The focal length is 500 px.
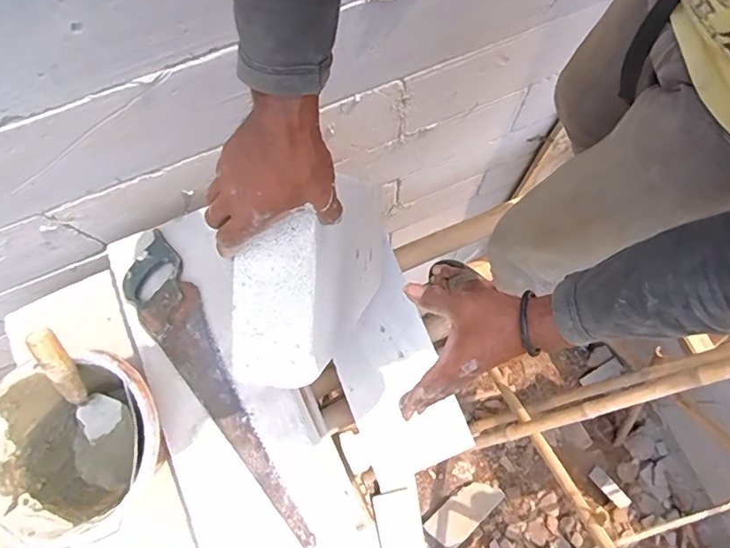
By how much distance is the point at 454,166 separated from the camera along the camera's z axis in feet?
4.313

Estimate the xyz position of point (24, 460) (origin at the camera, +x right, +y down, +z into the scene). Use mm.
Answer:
(-503, 276, 777)

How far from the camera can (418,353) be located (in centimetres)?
101.6

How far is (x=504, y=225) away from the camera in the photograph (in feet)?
2.115

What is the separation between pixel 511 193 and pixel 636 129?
1.253 m

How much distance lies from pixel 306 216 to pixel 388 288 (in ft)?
2.107

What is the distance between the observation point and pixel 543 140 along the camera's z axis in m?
1.375

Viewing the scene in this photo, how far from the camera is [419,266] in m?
1.155

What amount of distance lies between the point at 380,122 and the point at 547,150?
2.288 ft

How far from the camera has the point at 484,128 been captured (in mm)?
1153

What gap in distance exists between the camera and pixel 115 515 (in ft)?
2.238

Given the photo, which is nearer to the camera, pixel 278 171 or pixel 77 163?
pixel 278 171

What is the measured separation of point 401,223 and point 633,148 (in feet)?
3.797

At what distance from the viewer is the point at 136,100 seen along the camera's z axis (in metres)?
0.642

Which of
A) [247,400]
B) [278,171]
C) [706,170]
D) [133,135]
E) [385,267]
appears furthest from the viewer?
[385,267]

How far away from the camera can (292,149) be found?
0.365m

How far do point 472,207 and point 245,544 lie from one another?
48.49 inches

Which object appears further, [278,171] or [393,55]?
[393,55]

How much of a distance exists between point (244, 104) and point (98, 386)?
520mm

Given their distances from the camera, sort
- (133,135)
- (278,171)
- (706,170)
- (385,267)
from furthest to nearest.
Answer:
(385,267) → (133,135) → (706,170) → (278,171)

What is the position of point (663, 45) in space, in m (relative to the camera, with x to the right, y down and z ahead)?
(0.281, -0.215, 0.453)

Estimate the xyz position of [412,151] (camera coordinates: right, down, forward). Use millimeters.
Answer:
(108, -275, 1113)

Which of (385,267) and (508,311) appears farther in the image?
(385,267)
